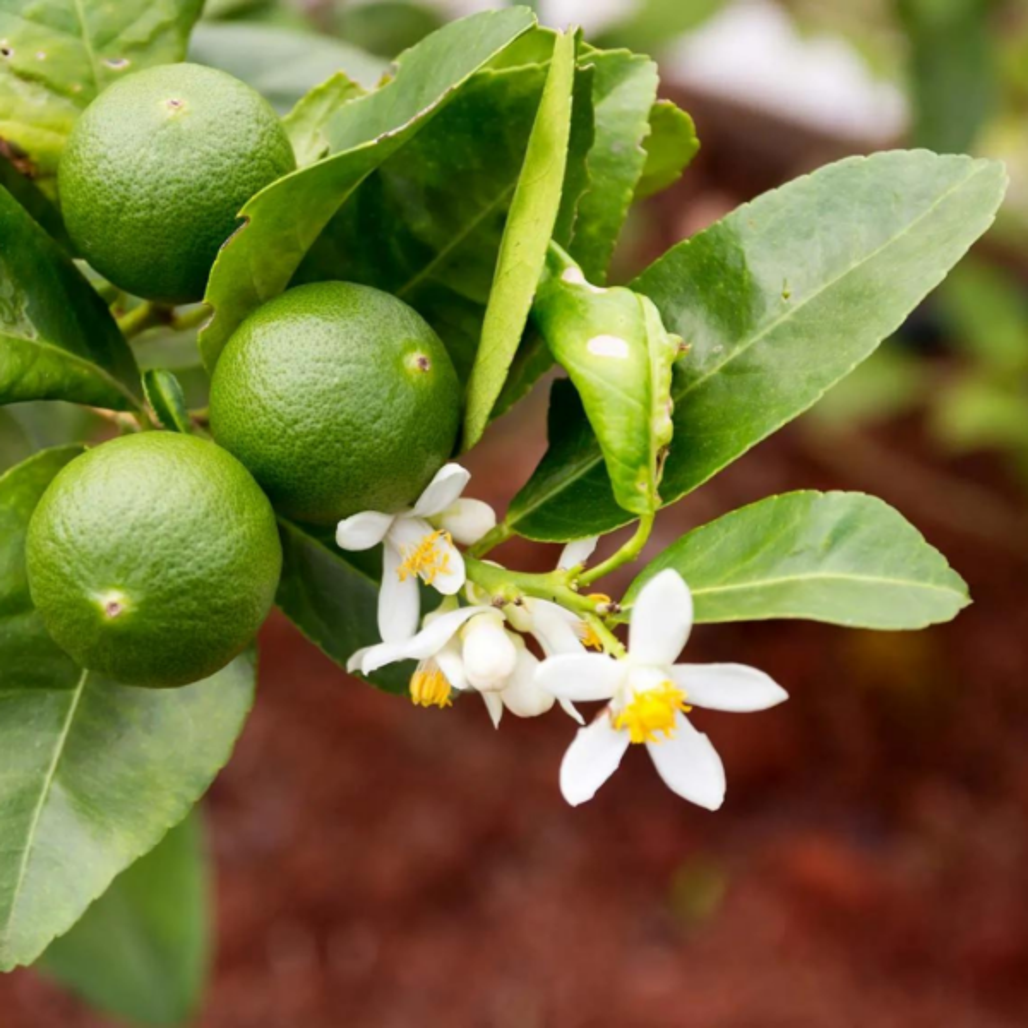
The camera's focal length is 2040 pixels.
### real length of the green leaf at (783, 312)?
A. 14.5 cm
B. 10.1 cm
B. 10.1 cm

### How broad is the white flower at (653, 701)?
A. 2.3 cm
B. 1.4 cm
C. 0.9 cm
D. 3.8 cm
D. 3.8 cm

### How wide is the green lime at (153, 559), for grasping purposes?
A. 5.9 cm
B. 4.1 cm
B. 4.1 cm

